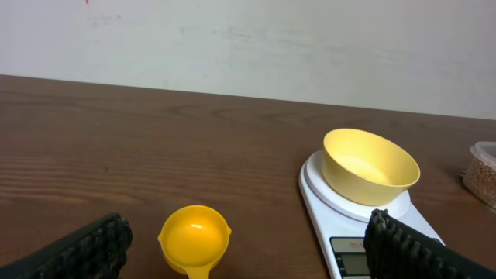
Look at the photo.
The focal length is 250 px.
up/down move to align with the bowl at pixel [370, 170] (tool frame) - down 0.12 metres
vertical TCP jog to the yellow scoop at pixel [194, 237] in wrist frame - down 0.13 metres
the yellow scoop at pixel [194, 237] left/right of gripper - left
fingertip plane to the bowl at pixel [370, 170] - 0.23 metres
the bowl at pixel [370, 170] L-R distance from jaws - right 0.17 metres
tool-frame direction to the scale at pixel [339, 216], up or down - down
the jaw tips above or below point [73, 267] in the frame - above
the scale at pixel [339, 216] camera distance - 0.30 metres
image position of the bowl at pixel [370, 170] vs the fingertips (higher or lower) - higher
